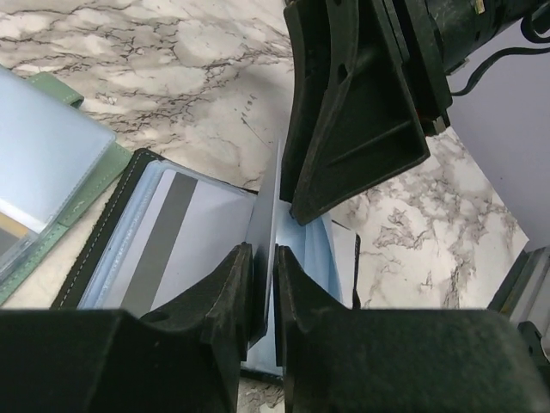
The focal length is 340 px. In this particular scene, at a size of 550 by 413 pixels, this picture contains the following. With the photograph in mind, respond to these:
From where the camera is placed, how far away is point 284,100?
309 mm

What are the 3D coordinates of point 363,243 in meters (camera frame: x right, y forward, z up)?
(0.071, 0.279, -0.028)

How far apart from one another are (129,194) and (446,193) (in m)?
0.366

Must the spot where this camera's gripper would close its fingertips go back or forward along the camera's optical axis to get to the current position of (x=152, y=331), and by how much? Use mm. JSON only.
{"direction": "back", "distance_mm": 107}

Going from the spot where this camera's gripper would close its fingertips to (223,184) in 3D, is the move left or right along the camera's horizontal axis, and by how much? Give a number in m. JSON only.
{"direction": "left", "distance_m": 0.026}

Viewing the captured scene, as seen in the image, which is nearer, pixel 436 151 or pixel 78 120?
pixel 78 120

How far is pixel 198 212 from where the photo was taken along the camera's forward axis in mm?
185

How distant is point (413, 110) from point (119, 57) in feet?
0.634

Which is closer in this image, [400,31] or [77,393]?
[77,393]

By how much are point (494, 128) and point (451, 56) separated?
409 millimetres

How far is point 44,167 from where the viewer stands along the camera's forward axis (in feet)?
0.509

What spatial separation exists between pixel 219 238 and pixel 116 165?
73mm

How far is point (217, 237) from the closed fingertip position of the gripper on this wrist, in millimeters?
44

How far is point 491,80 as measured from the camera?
0.502 metres

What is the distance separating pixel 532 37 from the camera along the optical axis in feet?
0.677

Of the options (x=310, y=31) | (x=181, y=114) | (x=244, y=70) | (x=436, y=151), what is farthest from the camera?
(x=436, y=151)

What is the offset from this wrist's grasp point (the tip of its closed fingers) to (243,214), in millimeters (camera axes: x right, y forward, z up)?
(-13, 49, 17)

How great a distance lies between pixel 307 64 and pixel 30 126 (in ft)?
0.487

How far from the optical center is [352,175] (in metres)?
0.185

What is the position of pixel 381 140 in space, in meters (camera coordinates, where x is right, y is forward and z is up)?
(0.056, 0.181, 0.038)

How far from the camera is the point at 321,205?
186 millimetres

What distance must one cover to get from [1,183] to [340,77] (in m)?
0.162

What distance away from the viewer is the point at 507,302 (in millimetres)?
374

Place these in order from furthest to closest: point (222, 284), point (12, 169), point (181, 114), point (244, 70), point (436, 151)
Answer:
1. point (436, 151)
2. point (244, 70)
3. point (181, 114)
4. point (12, 169)
5. point (222, 284)

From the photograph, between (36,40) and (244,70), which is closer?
(36,40)

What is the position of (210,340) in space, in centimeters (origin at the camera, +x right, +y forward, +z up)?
(-1.2, 6.1, -2.4)

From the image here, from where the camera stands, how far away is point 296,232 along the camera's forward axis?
193mm
